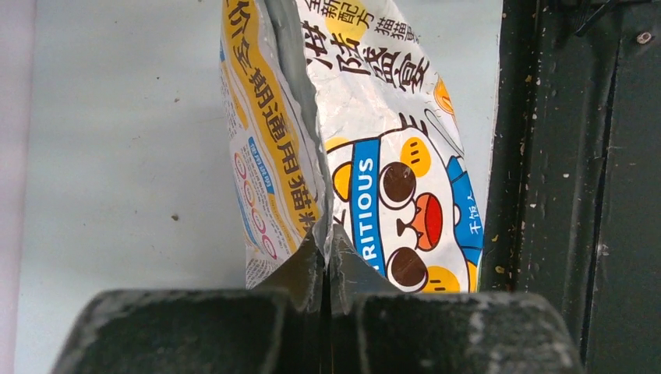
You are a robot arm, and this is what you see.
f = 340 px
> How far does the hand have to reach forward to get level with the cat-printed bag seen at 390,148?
Around 1.9 inches forward.
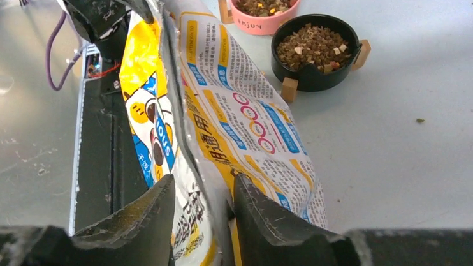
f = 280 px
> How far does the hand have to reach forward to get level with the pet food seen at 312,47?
Around 11.9 inches forward.
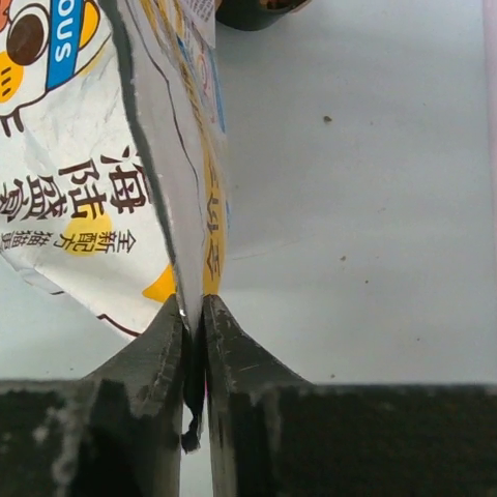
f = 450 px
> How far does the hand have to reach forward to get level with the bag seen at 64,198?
Around 2.3 inches forward.
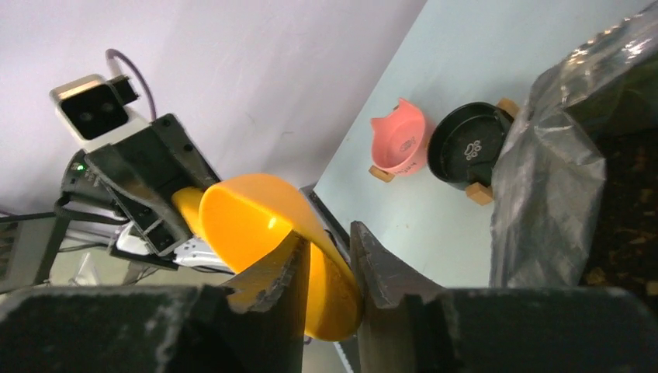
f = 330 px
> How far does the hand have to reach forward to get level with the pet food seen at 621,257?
Around 0.9 inches forward.
